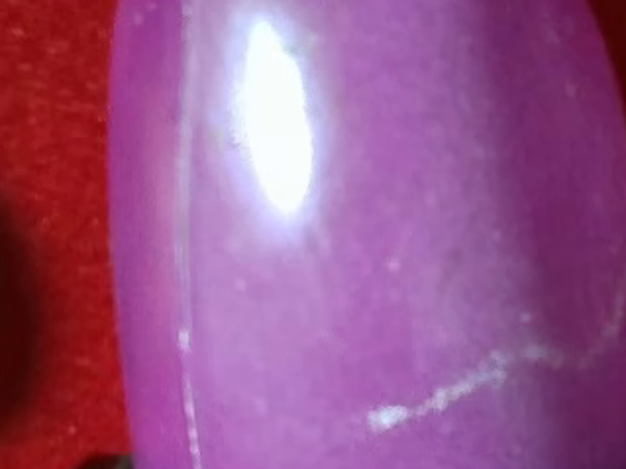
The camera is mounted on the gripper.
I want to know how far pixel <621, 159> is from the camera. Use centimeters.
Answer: About 10.5 cm
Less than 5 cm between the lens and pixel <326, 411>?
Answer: No
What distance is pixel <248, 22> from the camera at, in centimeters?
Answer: About 9.5 cm
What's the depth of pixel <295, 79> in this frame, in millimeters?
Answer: About 94 mm
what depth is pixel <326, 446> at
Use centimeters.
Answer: About 9.7 cm
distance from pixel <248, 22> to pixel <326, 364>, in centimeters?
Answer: About 2.8 cm
